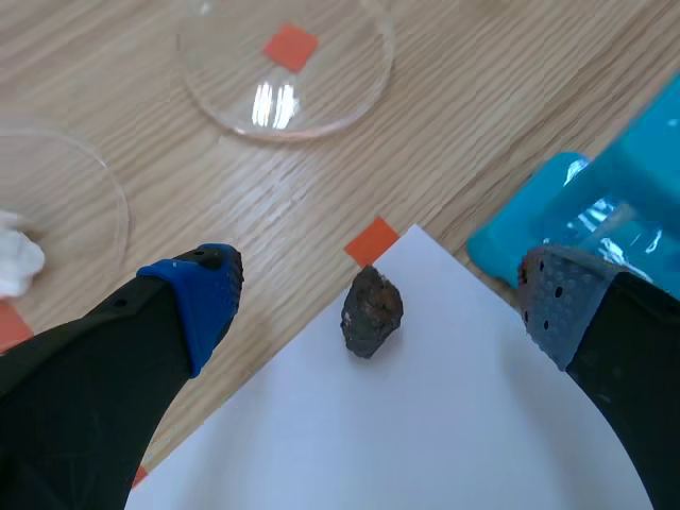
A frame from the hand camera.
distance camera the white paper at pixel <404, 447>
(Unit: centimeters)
The distance from the camera to the white paper at pixel <404, 447> is 13.1 cm.
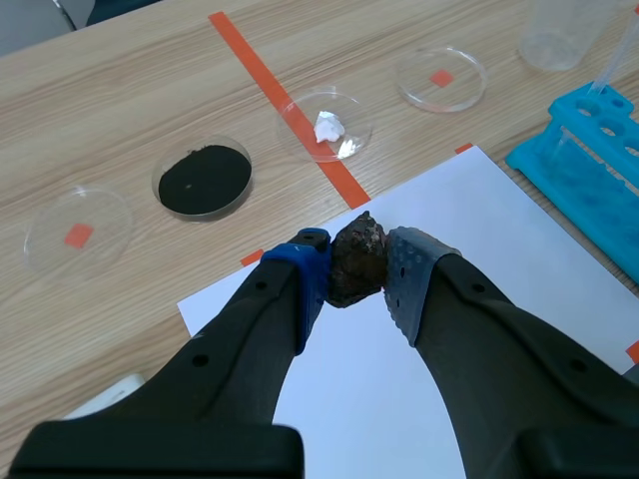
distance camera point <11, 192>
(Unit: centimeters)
The distance from the camera to point <11, 192> is 35.3 cm.
